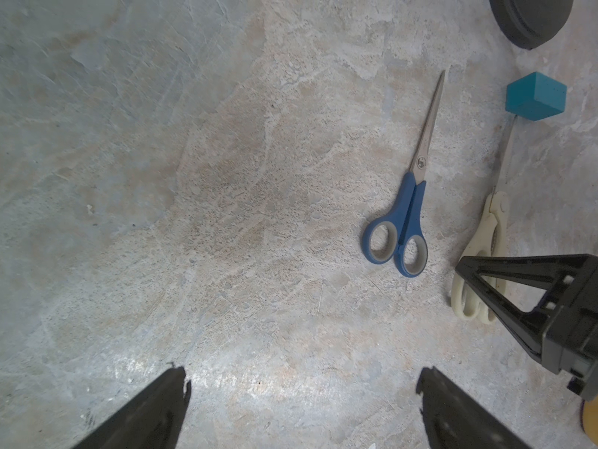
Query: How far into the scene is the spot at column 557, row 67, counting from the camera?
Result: Approx. 28.0 centimetres
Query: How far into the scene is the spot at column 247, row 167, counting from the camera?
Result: Approx. 17.2 centimetres
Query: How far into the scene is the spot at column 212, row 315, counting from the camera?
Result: Approx. 16.5 centimetres
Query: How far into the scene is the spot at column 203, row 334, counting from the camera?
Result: Approx. 16.3 centimetres
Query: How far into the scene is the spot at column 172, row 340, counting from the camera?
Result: Approx. 15.7 centimetres
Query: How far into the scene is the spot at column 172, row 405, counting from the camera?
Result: Approx. 8.2 centimetres
